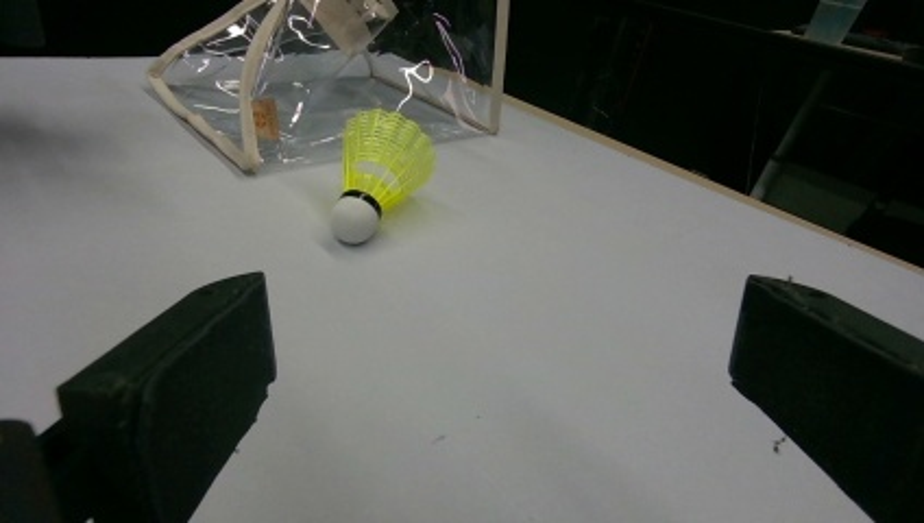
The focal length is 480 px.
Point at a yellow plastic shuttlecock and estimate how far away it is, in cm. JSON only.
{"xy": [388, 157], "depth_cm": 28.3}
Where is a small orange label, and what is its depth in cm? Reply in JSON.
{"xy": [264, 105], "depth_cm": 34.0}
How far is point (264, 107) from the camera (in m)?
0.340
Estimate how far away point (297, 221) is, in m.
0.286
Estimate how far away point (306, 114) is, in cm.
42.6
